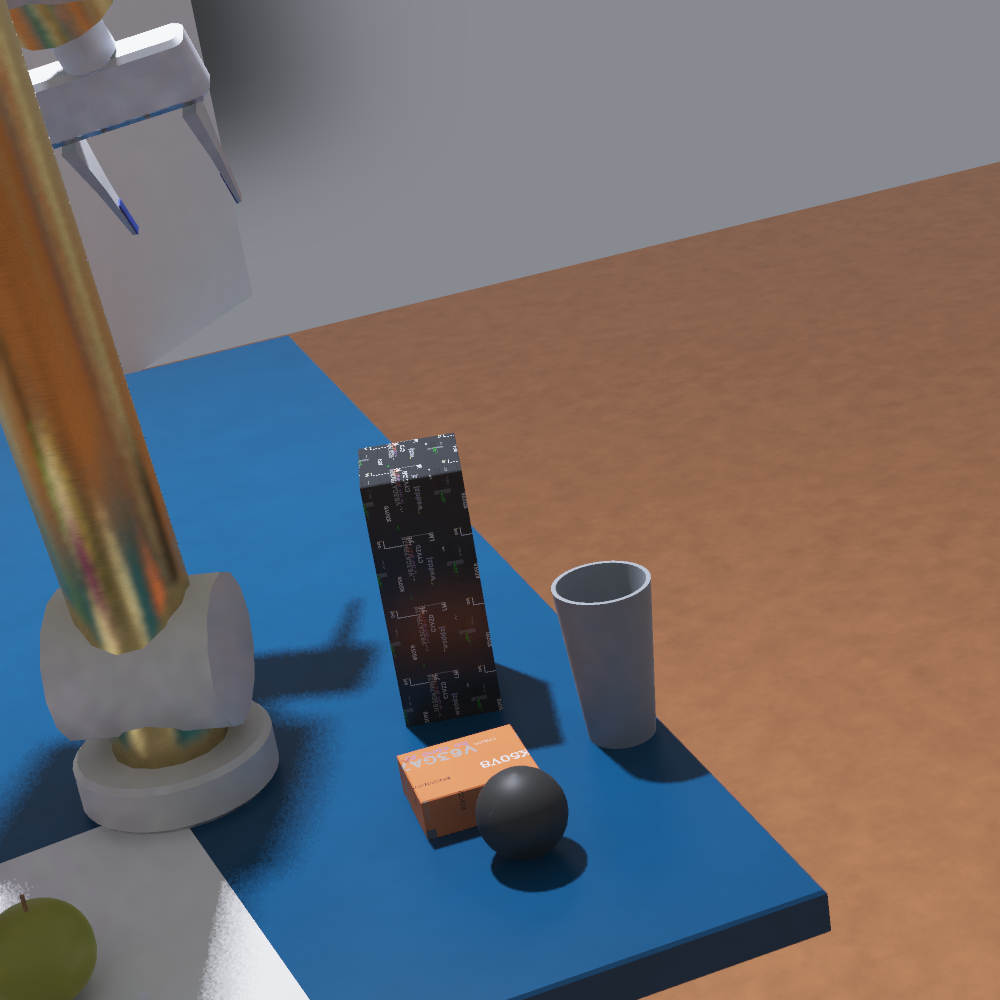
Seen from the camera, the spot at (914, 793) lies at a depth of 281.6 cm.
The distance between the lens and the box seen at (457, 777) is 116.7 cm.
The depth gap between the ball seen at (521, 812) and the farther spot at (376, 667) is 30.4 cm.
The distance between the lens and the spot at (512, 810) is 108.9 cm.
The ball seen at (521, 812) and the cup seen at (610, 648) sit about 14.7 cm from each other.
The distance separating the box seen at (457, 777) and the spot at (94, 710) is roughly 24.3 cm.
